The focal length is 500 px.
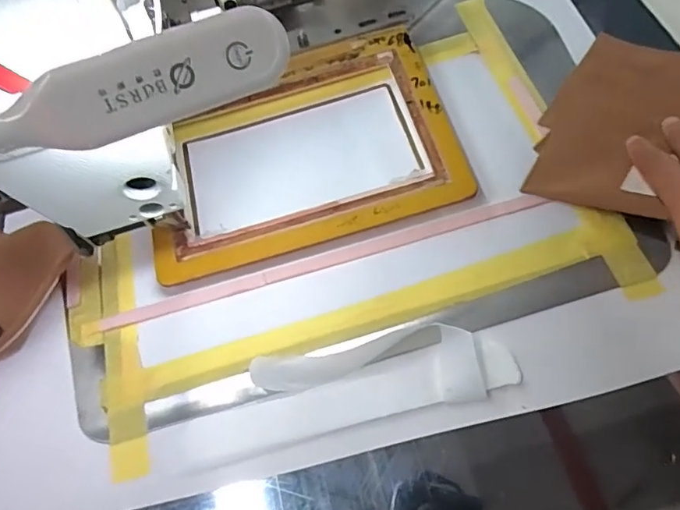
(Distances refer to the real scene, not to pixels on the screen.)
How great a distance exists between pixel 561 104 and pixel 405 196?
150 millimetres

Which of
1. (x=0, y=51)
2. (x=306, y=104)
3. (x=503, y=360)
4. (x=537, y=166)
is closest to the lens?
(x=0, y=51)

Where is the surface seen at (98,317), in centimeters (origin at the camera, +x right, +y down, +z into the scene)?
(-17.0, 4.4, 35.6)

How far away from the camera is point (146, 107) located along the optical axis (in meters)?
0.180

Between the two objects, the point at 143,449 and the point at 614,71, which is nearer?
the point at 143,449

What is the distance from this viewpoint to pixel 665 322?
0.304 meters

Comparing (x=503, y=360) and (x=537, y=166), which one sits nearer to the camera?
(x=503, y=360)

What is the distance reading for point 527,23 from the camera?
1.429ft

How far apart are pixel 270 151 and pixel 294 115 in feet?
0.116

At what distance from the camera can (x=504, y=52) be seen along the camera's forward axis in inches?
16.45

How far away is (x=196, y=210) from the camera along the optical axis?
38.8cm

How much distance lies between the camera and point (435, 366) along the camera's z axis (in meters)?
0.305

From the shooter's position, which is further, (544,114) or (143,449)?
(544,114)

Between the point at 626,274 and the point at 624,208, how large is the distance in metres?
0.046

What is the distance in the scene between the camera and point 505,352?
0.308 metres

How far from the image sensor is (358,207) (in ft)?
1.150

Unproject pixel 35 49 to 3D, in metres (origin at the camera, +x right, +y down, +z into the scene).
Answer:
(-0.108, -0.073, 0.180)

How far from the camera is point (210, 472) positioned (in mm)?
304

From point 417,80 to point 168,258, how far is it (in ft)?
0.752

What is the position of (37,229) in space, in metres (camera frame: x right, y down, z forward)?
(-0.235, -0.020, 0.393)

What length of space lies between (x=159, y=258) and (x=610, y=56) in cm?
38.1

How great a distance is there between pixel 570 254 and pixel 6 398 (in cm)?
39.1

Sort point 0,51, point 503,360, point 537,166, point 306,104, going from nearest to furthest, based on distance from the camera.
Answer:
point 0,51, point 503,360, point 537,166, point 306,104
